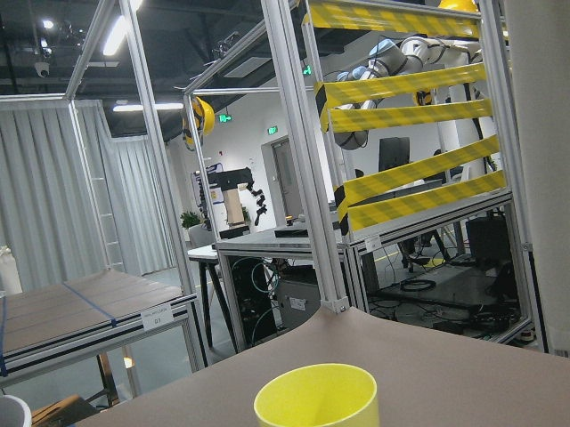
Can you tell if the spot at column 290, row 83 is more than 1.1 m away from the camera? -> no
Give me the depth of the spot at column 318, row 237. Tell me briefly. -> It's 0.766 m away.
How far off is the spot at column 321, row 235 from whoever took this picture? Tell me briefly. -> Estimated at 0.766 m.
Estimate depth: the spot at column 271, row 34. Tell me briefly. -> I'd say 0.737 m.
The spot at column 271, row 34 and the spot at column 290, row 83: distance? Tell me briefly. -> approx 0.093 m
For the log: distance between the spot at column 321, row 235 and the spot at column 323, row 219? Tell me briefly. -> Around 0.030 m, point to point.
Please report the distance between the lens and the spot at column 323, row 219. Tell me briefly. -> About 0.769 m from the camera.
